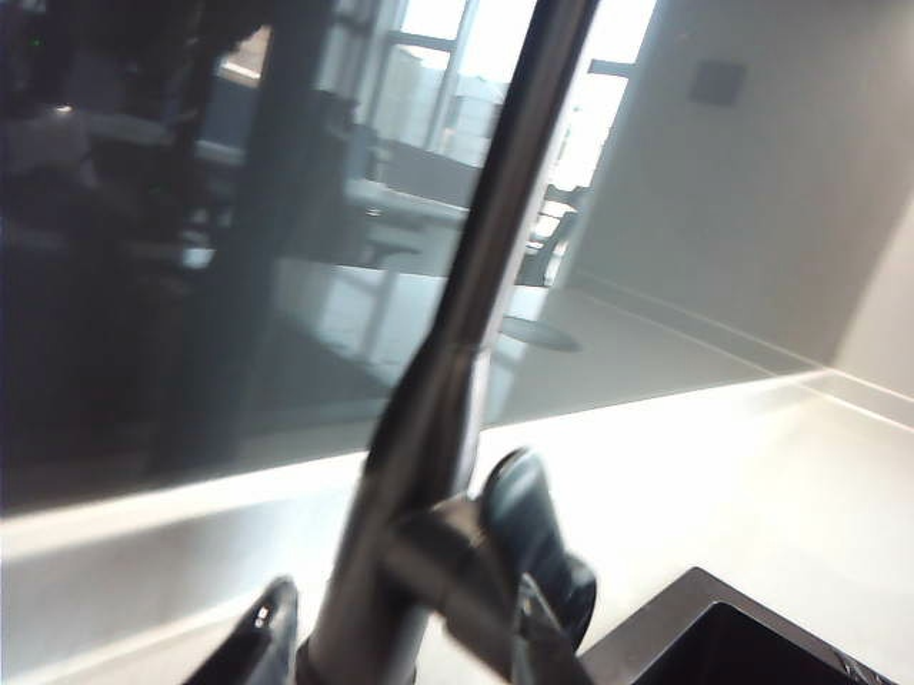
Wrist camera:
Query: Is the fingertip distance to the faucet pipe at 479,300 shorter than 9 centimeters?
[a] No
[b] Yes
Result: [a]
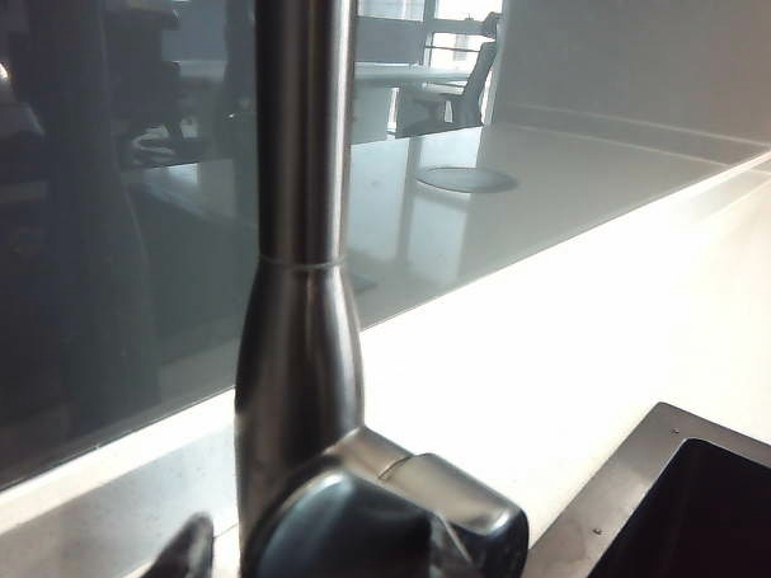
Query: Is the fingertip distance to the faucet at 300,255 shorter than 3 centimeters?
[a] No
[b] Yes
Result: [a]
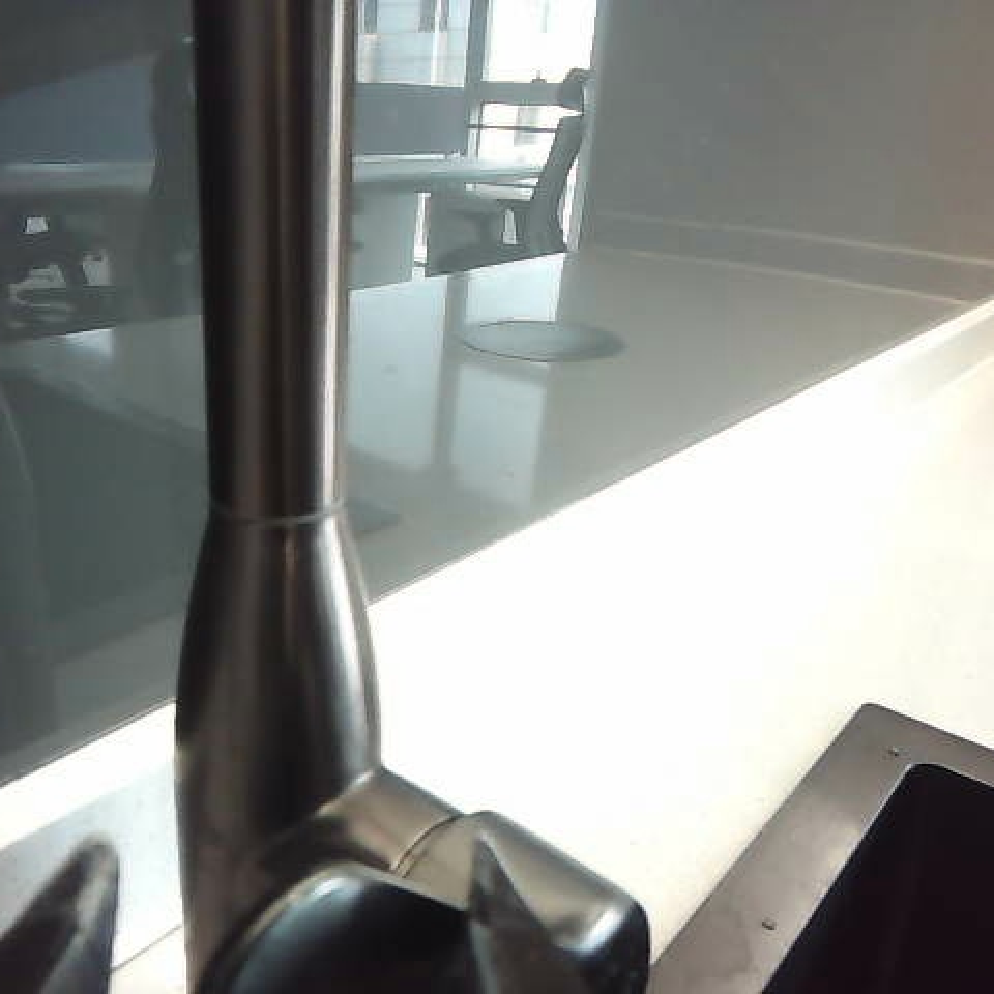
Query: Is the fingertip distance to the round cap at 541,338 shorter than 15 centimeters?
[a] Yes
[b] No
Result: [b]
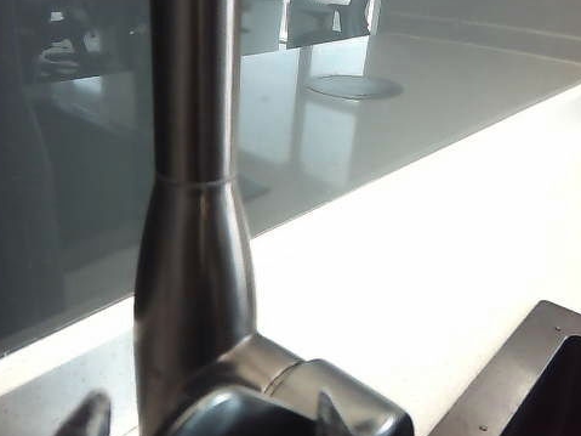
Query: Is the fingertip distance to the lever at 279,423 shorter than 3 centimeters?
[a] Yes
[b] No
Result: [a]
